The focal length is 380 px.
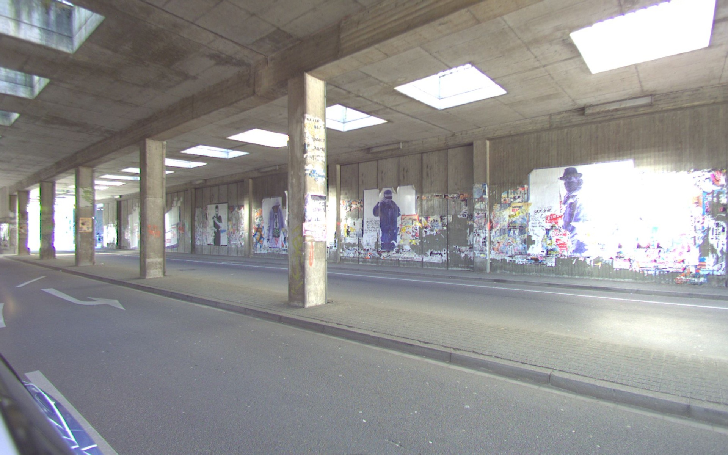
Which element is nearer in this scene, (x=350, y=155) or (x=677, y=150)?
(x=677, y=150)

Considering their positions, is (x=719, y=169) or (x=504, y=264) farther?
(x=504, y=264)

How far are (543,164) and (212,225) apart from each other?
20487 mm

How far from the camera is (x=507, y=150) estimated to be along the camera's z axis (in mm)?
12607

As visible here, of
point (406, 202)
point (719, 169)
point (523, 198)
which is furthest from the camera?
point (406, 202)

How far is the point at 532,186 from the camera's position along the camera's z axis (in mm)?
12097

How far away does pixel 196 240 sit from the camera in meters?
26.5

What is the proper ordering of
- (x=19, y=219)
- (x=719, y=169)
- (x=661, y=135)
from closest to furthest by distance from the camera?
(x=719, y=169) → (x=661, y=135) → (x=19, y=219)

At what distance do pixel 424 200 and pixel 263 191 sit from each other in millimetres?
10539

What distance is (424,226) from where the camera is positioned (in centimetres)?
1469

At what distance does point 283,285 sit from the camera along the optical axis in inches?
416

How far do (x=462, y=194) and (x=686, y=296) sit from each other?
6785mm

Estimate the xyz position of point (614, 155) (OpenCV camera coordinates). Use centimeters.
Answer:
(723, -194, 1070)

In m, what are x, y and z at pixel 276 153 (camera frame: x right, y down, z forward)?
(-3.61, -3.12, 16.74)

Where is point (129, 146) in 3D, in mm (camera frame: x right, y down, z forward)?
(-7361, -2483, 12170)

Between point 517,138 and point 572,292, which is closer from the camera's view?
point 572,292

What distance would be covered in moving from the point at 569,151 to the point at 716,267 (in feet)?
14.8

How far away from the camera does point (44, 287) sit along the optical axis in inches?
427

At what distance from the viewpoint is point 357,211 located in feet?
55.5

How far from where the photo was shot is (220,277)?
12.8 meters

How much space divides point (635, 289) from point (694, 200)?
8.98ft

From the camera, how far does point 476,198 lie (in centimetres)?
1304

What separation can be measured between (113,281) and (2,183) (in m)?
22.1
